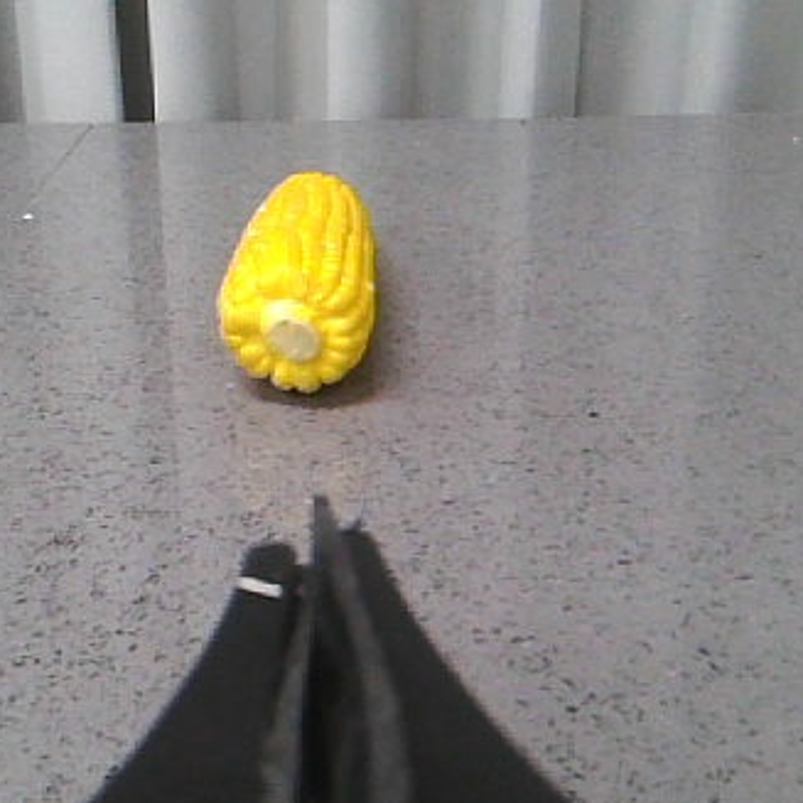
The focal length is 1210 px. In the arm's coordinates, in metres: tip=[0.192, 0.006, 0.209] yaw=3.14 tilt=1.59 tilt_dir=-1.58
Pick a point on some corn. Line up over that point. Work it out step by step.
Corn: pixel (298, 278)
Going straight down, the gripper lands: below the picture
Offset right in the picture ≈ -0.005 m
Offset up in the picture ≈ 0.261 m
Picture right, in the arm's axes = (cos(yaw), sin(yaw)) = (cos(3.14), sin(3.14)) = (-1.000, 0.002)
Picture up, in the arm's axes = (-sin(yaw), cos(yaw)) = (-0.002, -1.000)
Move = offset right · picture right + offset up · picture up = -0.005 · (-1.000, 0.002) + 0.261 · (-0.002, -1.000) = (0.004, -0.261) m
Target = tip + move = (0.192, 0.006) + (0.004, -0.261) = (0.196, -0.255) m
Length of the move = √(0.004² + (-0.261)²) = 0.261 m
Lined up before moving (within 0.02 m)? 0.261 ≥ 0.02, so no
